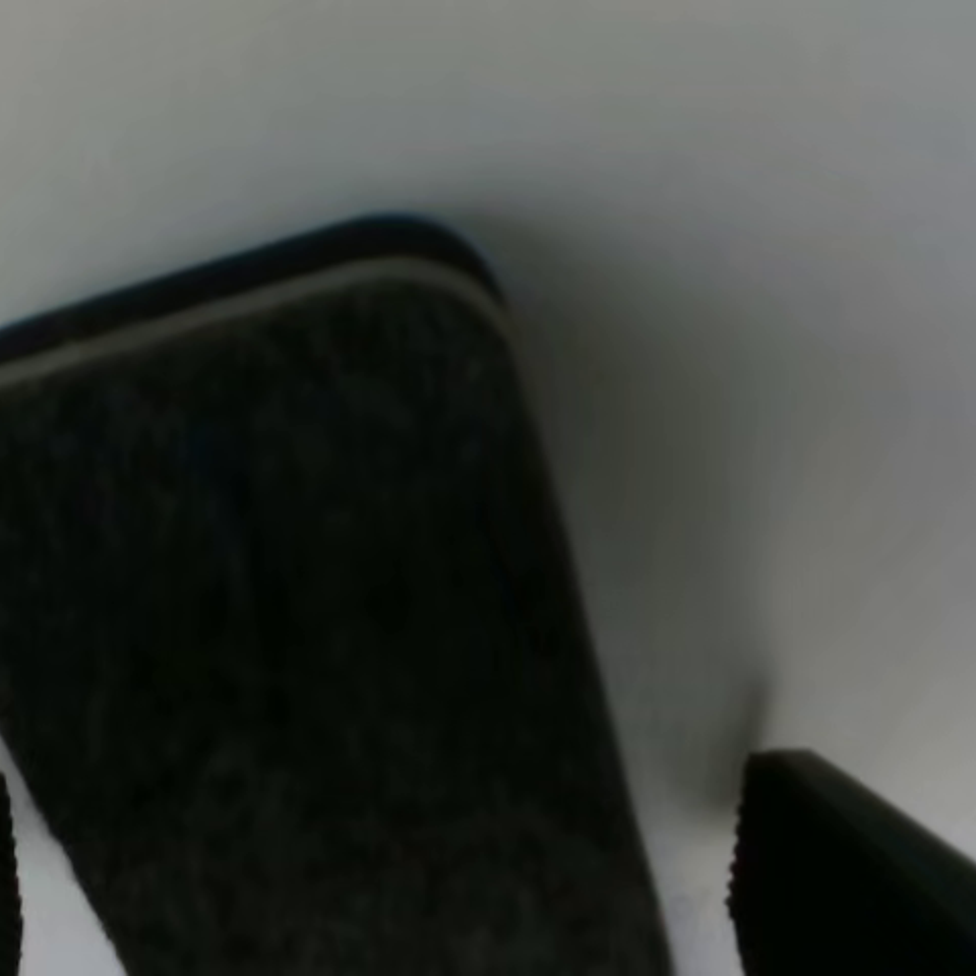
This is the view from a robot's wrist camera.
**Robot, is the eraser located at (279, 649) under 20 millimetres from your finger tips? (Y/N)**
N

